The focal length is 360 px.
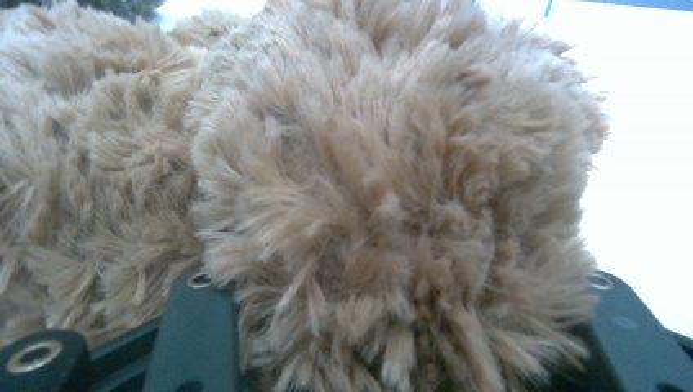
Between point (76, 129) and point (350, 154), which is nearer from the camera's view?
point (350, 154)

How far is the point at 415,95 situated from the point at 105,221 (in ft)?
0.276

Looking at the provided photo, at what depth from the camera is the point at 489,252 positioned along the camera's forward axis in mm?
66

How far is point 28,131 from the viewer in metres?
0.093

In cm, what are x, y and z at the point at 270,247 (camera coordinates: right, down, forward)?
(-1.4, 1.0, 6.8)

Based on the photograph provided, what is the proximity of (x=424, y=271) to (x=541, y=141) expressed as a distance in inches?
1.27

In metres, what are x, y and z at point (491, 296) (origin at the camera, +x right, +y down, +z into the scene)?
(0.027, 0.019, 0.066)

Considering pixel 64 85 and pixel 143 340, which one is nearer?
pixel 143 340

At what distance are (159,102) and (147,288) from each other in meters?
0.049

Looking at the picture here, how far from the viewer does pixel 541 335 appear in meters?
0.063

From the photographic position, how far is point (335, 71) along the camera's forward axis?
2.85 inches

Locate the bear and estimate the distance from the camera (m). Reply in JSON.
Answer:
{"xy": [393, 178], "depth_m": 0.067}

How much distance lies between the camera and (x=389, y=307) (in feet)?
0.212

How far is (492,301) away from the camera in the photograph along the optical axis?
0.065m

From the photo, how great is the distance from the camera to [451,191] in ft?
0.218

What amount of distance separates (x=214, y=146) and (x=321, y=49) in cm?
3.0

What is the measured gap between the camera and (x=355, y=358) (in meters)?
0.065
